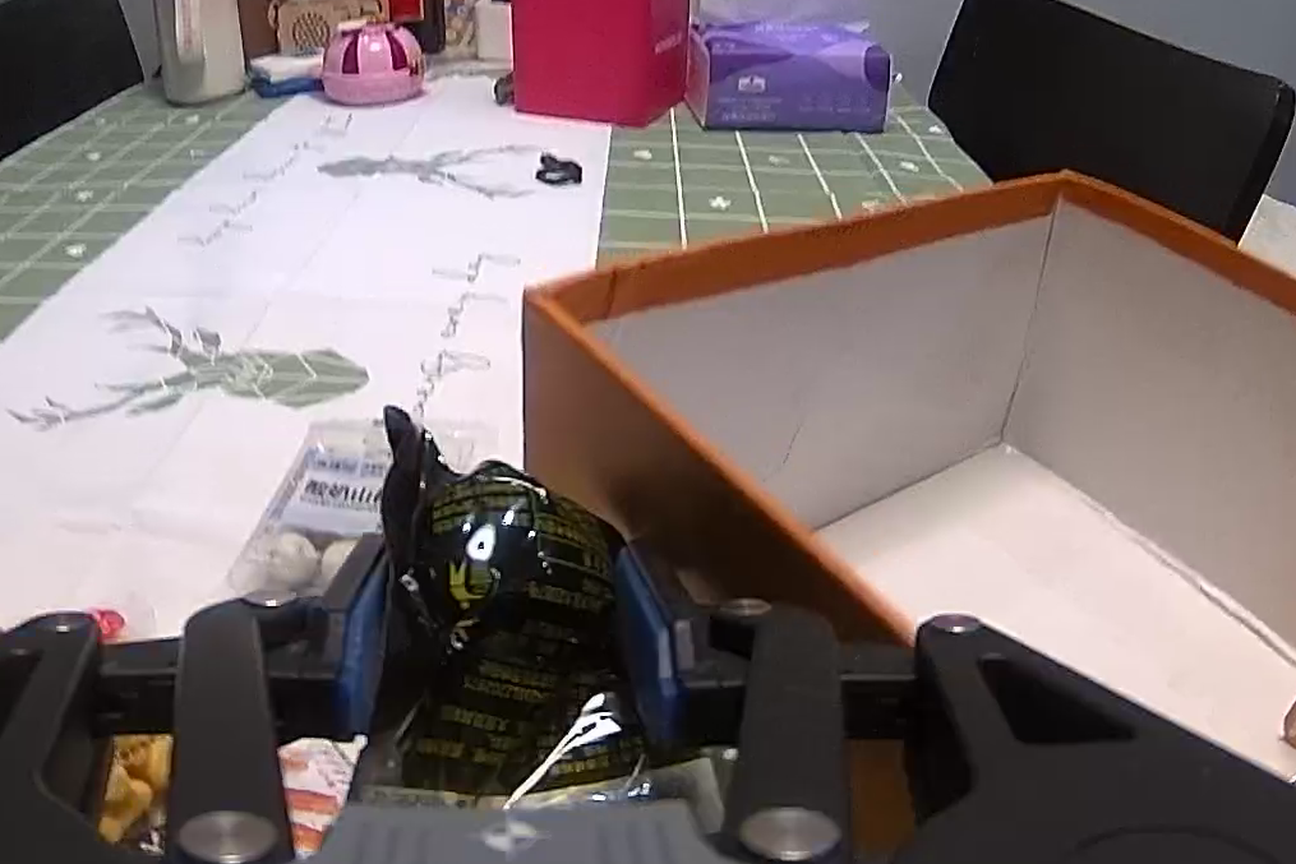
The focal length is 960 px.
estimated depth of the pink box at (600,46) (cm):
70.8
the pink bowl at (373,63) width (cm):
8.6
measured distance the purple tissue pack at (756,74) to the pink bowl at (373,63) (cm):
31.7
depth to the purple tissue pack at (756,74) (cm):
69.4
